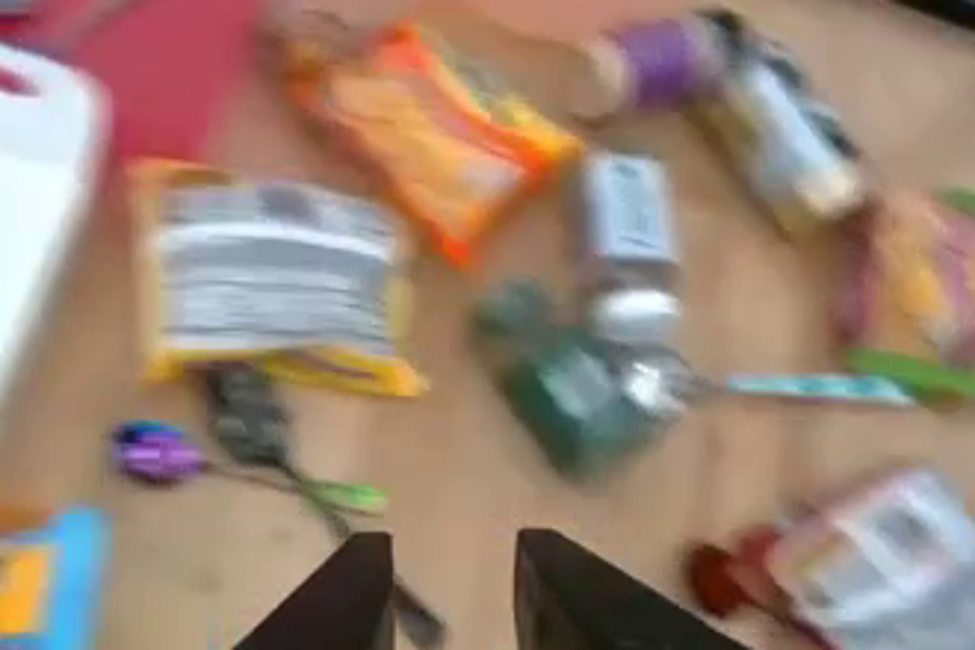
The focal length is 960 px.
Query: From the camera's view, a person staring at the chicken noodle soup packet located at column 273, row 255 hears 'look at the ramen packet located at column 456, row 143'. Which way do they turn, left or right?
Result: Right.
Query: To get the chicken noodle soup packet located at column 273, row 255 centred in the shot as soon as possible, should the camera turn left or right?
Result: Left.
